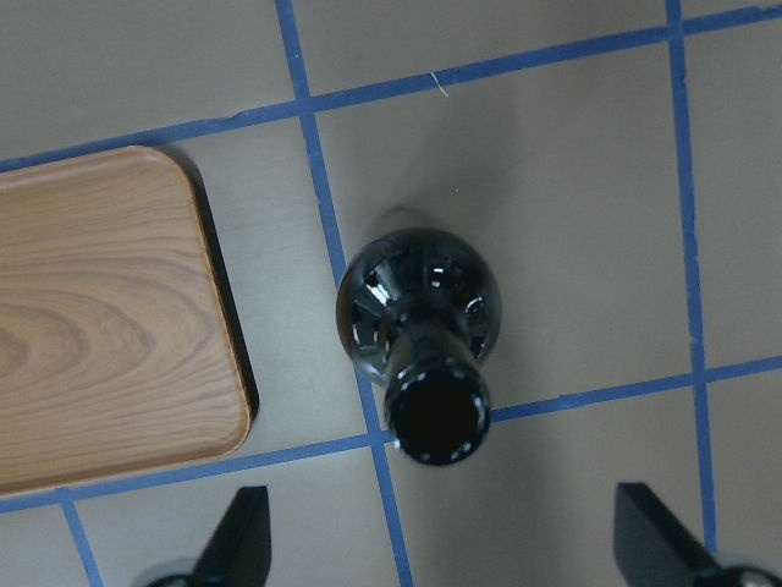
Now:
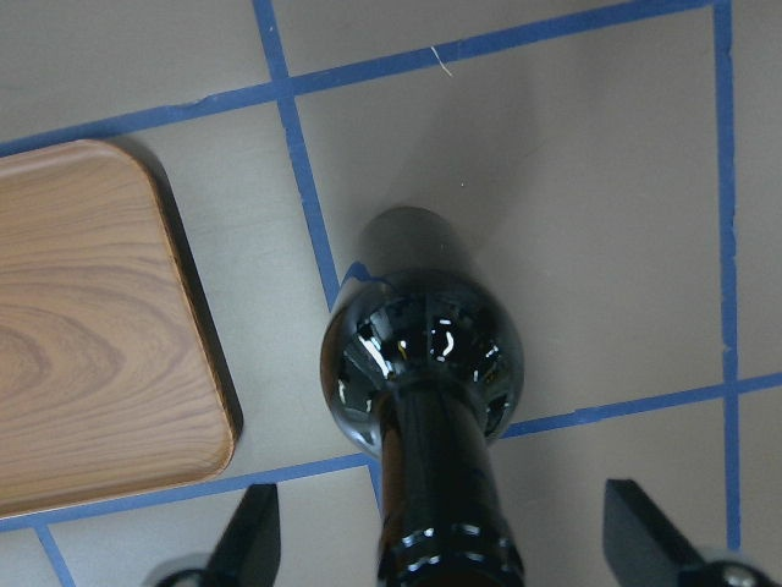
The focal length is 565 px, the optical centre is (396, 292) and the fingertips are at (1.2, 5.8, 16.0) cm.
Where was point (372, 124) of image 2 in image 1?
[380, 138]
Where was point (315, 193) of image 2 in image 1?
[330, 196]
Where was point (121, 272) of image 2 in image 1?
[158, 263]
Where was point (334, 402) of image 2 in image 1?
[351, 346]
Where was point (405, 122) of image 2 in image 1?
[408, 137]
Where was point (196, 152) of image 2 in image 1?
[228, 159]
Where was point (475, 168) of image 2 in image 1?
[468, 176]
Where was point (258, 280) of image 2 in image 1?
[277, 272]
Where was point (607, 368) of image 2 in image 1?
[587, 357]
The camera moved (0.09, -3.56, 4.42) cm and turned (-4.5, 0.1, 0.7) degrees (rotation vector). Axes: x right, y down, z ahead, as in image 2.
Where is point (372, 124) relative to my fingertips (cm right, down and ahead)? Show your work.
Match in image 1: (380, 138)
Lens distortion: small
Corrected for the turn = (380, 138) rotated by (4.5, -0.1, -0.7) degrees = (376, 89)
Disparity in y = 89 - 124 = -35 px
Pixels from centre = 89 - 292 = -203 px
Depth = (focal length * move down - pixels from centre * move ahead) / disparity = (565 * (-3.56) - (-203) * 4.42) / (-35) = (-2011.4 - (-897.26)) / (-35) = -1114.14 / (-35) = 31.8 cm
Right of the camera = (x - centre x) * depth / focal length = (372 - 396) * 31.8 / 565 = -1.4 cm
Down from the camera = (y - centre y) * depth / focal length = (124 - 292) * 31.8 / 565 = -9.5 cm
From the fingertips = (right, down, depth) - fingertips = (-1.4, -9.5, 31.8) - (1.2, 5.8, 16.0) = (-2.6, -15.3, 15.8) cm
Between the fingers? no
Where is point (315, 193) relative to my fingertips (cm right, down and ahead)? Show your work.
Match in image 1: (330, 196)
Lens distortion: small
Corrected for the turn = (330, 196) rotated by (4.5, -0.1, -0.7) degrees = (326, 150)
Disparity in y = 150 - 193 = -43 px
Pixels from centre = 150 - 292 = -142 px
Depth = (focal length * move down - pixels from centre * move ahead) / disparity = (565 * (-3.56) - (-142) * 4.42) / (-43) = (-2011.4 - (-627.64)) / (-43) = -1383.76 / (-43) = 32.2 cm
Right of the camera = (x - centre x) * depth / focal length = (315 - 396) * 32.2 / 565 = -4.6 cm
Down from the camera = (y - centre y) * depth / focal length = (193 - 292) * 32.2 / 565 = -5.6 cm
From the fingertips = (right, down, depth) - fingertips = (-4.6, -5.6, 32.2) - (1.2, 5.8, 16.0) = (-5.8, -11.4, 16.2) cm
Between the fingers? no
